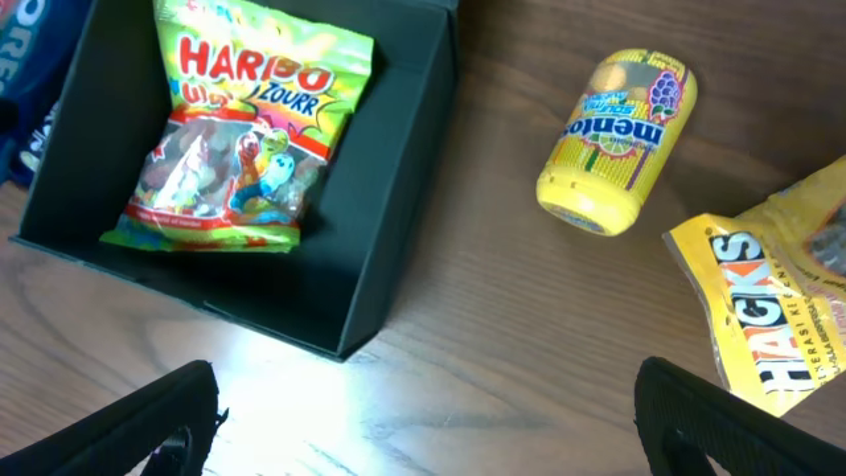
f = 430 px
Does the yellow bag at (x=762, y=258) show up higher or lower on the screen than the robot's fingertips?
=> higher
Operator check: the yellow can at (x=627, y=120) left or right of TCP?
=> right
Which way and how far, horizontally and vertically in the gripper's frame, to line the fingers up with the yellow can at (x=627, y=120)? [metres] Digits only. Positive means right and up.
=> [0.105, 0.034]
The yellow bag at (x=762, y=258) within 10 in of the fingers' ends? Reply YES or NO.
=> YES
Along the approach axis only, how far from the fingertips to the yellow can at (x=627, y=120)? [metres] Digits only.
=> 0.150
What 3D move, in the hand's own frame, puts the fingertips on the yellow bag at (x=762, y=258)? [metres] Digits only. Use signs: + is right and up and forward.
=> [0.165, -0.024, 0.112]
